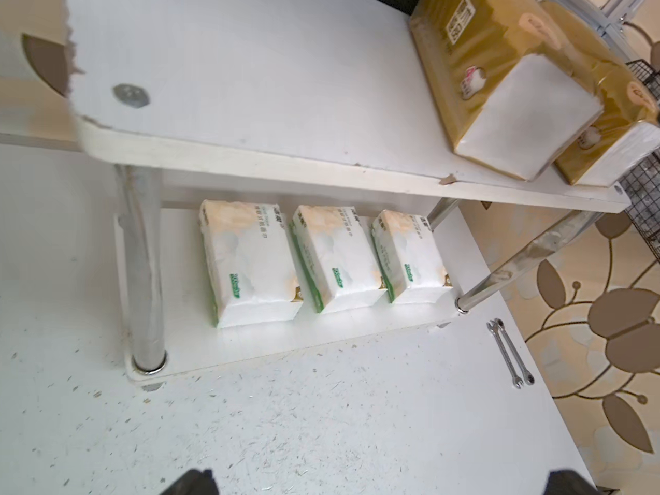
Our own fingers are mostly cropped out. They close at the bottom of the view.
The white tissue pack at <246, 245> within 48 cm of the fingers' ends?
yes
The shelf leg at <571, 226> within 70 cm of the fingers' ends?
yes
